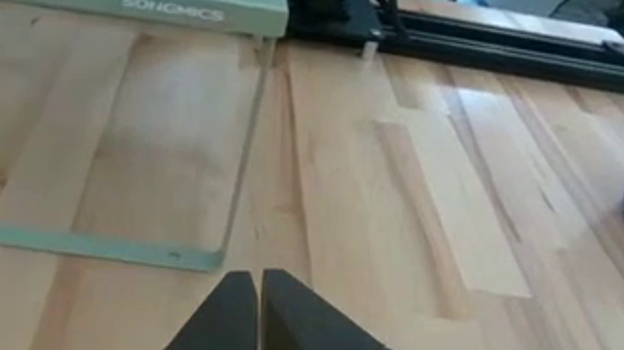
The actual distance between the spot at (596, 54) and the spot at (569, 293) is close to 39.8 cm.
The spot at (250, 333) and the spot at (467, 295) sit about 32.2 cm from each other.
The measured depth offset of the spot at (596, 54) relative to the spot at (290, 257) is 35.4 cm.
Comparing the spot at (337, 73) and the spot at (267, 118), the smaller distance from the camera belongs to the spot at (267, 118).
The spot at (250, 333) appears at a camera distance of 7.8 cm.
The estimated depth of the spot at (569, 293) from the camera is 40.8 cm.
